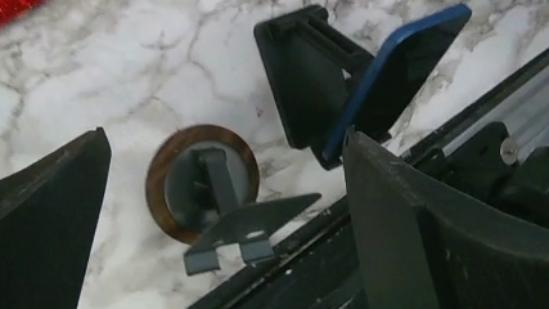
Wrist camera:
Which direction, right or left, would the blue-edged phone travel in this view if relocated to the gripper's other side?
Left
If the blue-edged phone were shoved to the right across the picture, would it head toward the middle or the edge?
The edge
